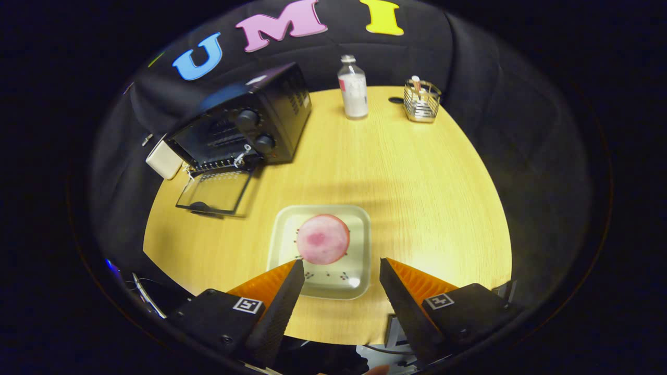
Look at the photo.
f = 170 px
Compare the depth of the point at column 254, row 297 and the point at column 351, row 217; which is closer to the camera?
The point at column 254, row 297
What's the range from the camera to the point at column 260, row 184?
About 34.2 centimetres
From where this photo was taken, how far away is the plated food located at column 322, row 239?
About 24.5 centimetres
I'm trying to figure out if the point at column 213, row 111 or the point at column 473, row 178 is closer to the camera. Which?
The point at column 213, row 111
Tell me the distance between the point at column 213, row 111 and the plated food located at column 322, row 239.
About 30.8 centimetres
